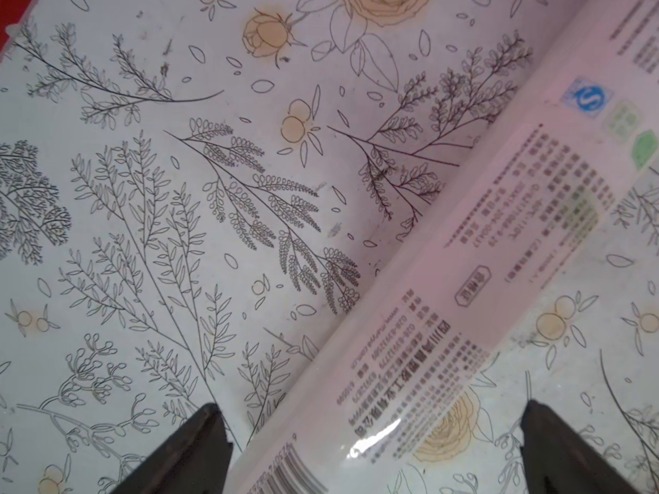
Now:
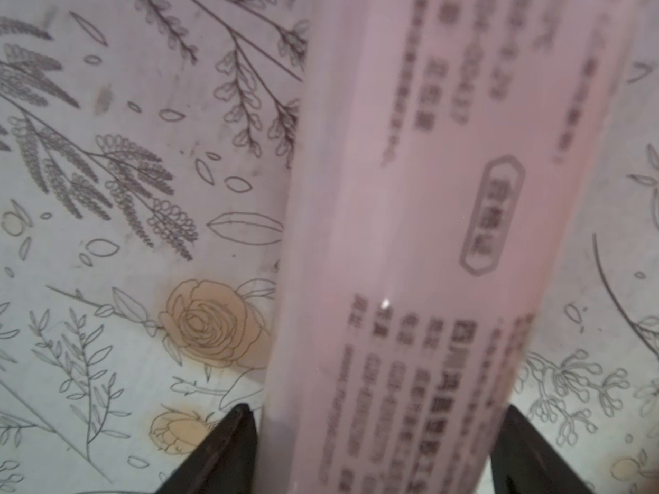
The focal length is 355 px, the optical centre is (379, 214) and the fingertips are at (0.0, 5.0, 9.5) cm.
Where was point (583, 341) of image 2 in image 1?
[591, 419]
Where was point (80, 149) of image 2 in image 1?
[313, 253]
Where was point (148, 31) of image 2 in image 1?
[369, 201]
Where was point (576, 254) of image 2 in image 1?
[588, 359]
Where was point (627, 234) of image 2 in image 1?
[620, 352]
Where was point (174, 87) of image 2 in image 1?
[375, 230]
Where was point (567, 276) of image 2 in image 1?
[582, 372]
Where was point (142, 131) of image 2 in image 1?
[351, 249]
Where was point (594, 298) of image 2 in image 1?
[599, 390]
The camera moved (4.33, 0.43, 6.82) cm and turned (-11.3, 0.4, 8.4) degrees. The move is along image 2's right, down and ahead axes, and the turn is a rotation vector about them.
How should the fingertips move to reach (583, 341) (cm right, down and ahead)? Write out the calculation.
Match in image 1: (591, 419)
Lens distortion: small, but non-square pixels can throw off triangulation
Depth by eye ≈ 10.0 cm
Right of the camera ≈ 5.7 cm
Down from the camera ≈ 3.3 cm
Offset = (right, down, depth) - fingertips = (5.7, 3.3, 10.0) - (0.0, 5.0, 9.5) = (5.7, -1.7, 0.5) cm
If I closed now, would that point be between the fingertips? no
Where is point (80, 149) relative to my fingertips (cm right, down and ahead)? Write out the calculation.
Match in image 1: (313, 253)
Lens distortion: small
Without the rotation = (313, 253) rotated by (11.3, -0.4, -8.4) degrees = (312, 192)
Shift in x = 312 - 80 = 232 px
Pixels from centre = 312 - 379 = -67 px
Depth = (focal length · move right - pixels from centre · move ahead) / shift = (355 · 4.33 - (-67) · 6.82) / 232 = (1537.15 - (-456.94)) / 232 = 1994.09 / 232 = 8.6 cm
Right of the camera = (x - centre x) · depth / focal length = (80 - 379) · 8.6 / 355 = -7.2 cm
Down from the camera = (y - centre y) · depth / focal length = (149 - 214) · 8.6 / 355 = -1.6 cm
Offset = (right, down, depth) - fingertips = (-7.2, -1.6, 8.6) - (0.0, 5.0, 9.5) = (-7.2, -6.6, -0.9) cm
If I closed now, would that point be between the fingertips? no
